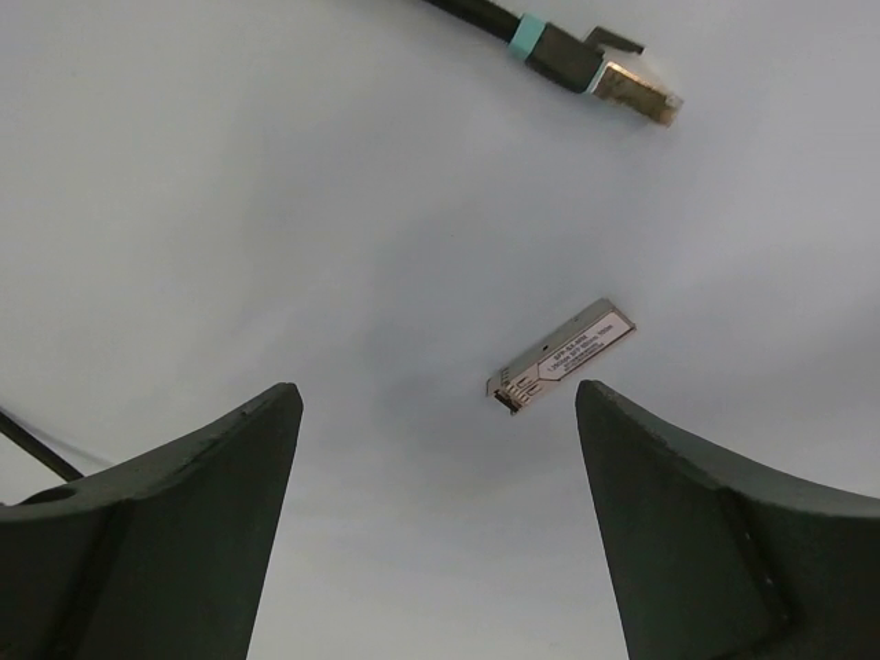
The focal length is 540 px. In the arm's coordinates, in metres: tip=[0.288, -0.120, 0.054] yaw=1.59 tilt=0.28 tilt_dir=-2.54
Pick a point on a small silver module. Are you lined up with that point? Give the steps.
Small silver module: pixel (563, 358)
Where the gripper would land: (459, 306)
Error right in the picture: about 0.037 m
Error up in the picture: about -0.015 m
Picture right, in the arm's axes = (cos(yaw), sin(yaw)) = (cos(1.59), sin(1.59)) = (-0.019, 1.000)
Picture up, in the arm's axes = (-sin(yaw), cos(yaw)) = (-1.000, -0.019)
Move = error right * picture right + error up * picture up = 0.037 * (-0.019, 1.000) + (-0.015) * (-1.000, -0.019) = (0.014, 0.037) m
New position = tip + move = (0.288, -0.120) + (0.014, 0.037) = (0.302, -0.083) m
Length of the move = sqrt(0.014^2 + 0.037^2) = 0.040 m
Lined up (within 0.02 m)? 0.040 >= 0.02, so no
